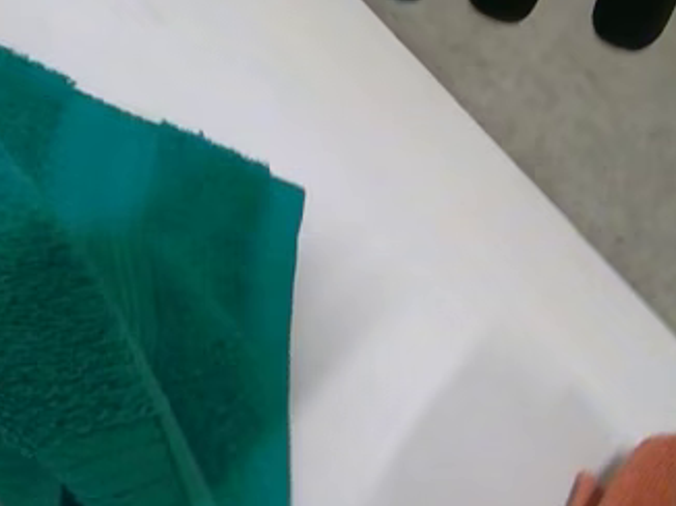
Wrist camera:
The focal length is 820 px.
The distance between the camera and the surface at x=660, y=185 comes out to 59.2 centimetres.
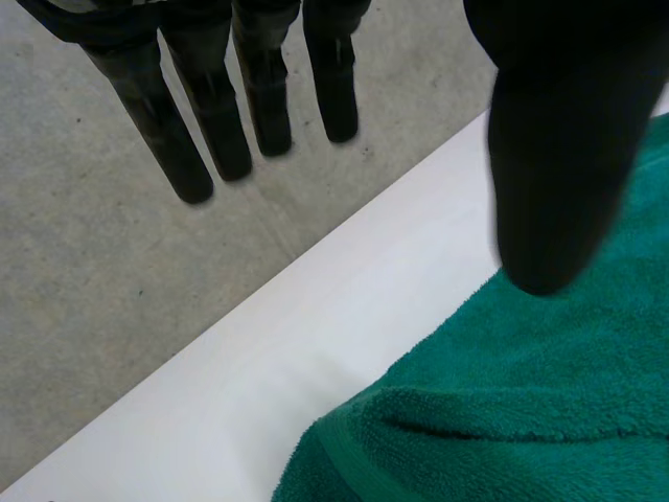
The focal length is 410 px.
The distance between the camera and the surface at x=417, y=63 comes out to 73.1 centimetres.
